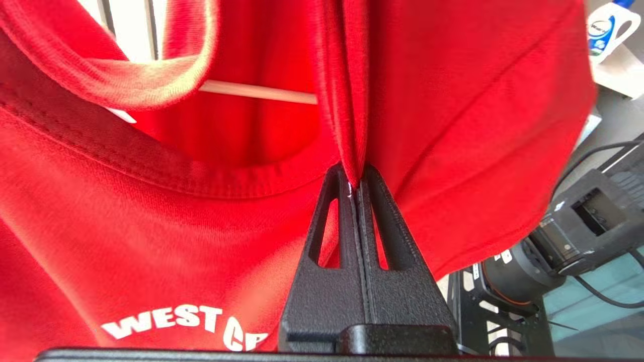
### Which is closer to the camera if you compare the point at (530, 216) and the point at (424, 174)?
point at (424, 174)

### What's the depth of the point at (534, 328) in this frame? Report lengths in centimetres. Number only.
47.8

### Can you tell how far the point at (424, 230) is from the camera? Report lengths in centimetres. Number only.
17.9

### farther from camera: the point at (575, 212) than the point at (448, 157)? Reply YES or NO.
YES.

